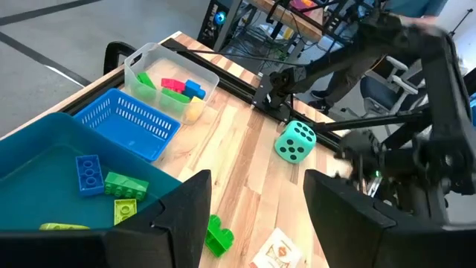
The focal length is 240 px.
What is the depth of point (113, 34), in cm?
205.6
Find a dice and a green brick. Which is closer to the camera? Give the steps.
Dice: pixel (294, 144), depth ≈ 60.2 cm
Green brick: pixel (123, 186), depth ≈ 37.7 cm
Depths: 37.7 < 60.2
Answer: green brick
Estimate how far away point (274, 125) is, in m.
0.724
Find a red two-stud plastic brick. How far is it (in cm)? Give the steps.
Pixel: (174, 85)
Opposite edges: (161, 80), (184, 89)
Span in the image = √((184 − 161)² + (89 − 80)²) = 25 px
Real span ≈ 5.6 cm
Depth = focal length × real span / span in the image = 240 × 5.6 / 25 = 53.8 cm
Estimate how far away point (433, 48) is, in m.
0.392
